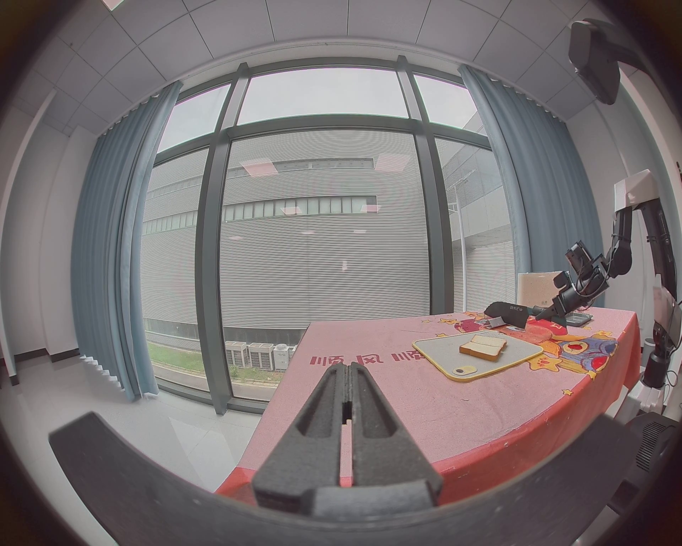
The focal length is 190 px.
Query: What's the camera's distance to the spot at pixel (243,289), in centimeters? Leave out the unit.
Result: 113.4
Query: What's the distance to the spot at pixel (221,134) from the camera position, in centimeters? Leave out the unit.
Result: 100.3
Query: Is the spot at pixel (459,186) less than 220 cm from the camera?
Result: Yes.
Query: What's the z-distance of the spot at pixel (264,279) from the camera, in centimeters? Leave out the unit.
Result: 113.7
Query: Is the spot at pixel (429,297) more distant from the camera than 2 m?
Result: No.
